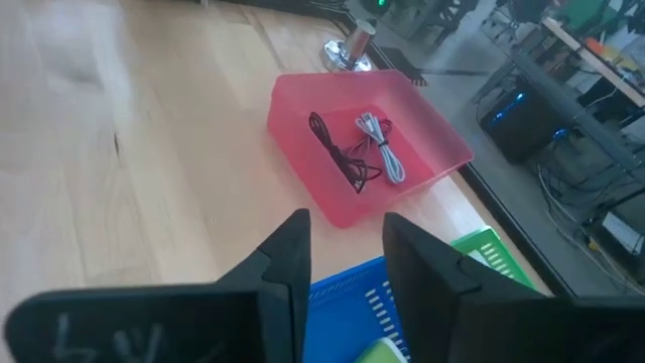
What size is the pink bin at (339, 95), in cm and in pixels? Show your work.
Physical size ≈ 19.3 cm
Opposite edges: (326, 74), (403, 193)
Size in the image = √((403 − 326)² + (193 − 74)²) = 142 px
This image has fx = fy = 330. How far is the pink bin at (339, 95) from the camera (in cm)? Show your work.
Distance = focal length × physical size ÷ size in the image = 330 × 19.3 ÷ 142 = 44.9 cm
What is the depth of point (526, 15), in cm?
317.3
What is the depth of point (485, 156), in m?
2.715
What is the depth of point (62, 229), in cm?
24.8
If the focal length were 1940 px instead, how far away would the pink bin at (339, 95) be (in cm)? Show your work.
Distance = focal length × physical size ÷ size in the image = 1940 × 19.3 ÷ 142 = 263.7 cm
